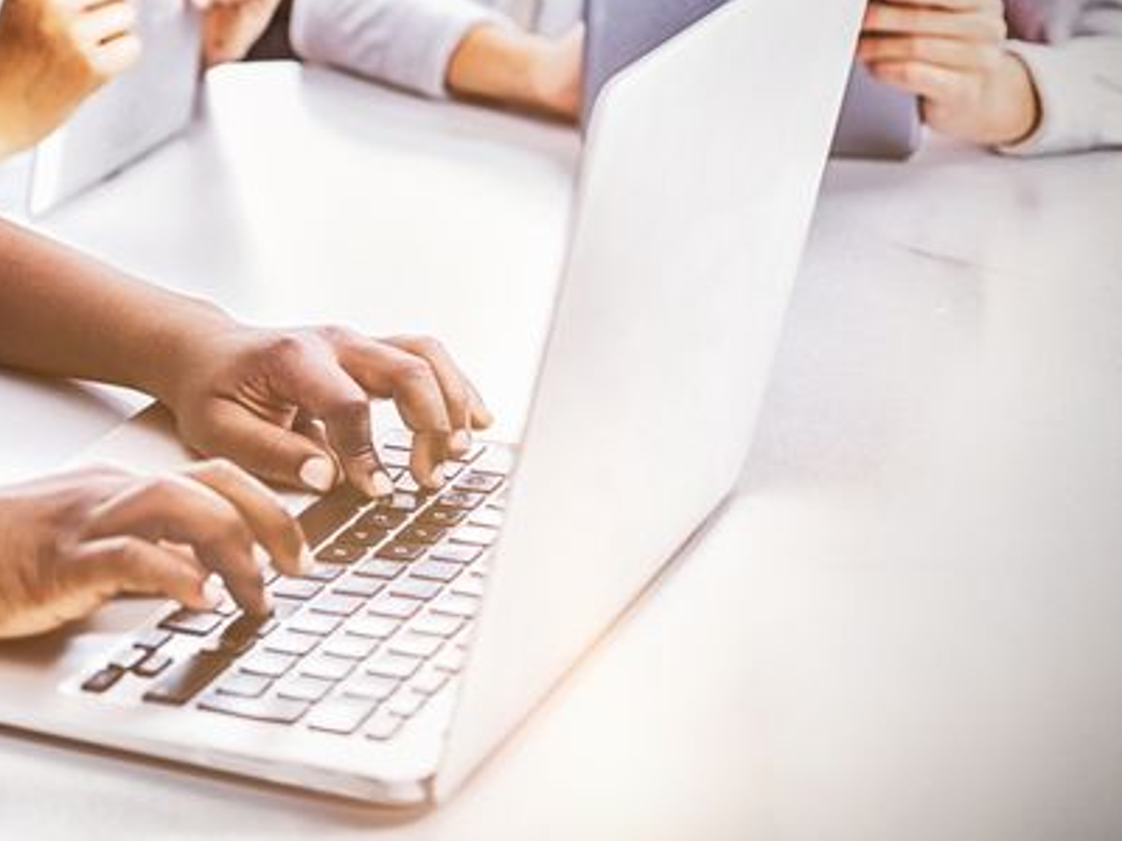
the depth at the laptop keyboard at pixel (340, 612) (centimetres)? Maybe 108.6cm.
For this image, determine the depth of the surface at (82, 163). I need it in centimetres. Close to 159.5cm.
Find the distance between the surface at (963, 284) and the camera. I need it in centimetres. Depth: 144.0cm.
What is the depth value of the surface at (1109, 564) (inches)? Somewhere near 46.1in.
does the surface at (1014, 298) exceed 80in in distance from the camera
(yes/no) no
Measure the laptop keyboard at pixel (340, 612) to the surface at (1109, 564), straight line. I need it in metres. Estimated: 0.288m.
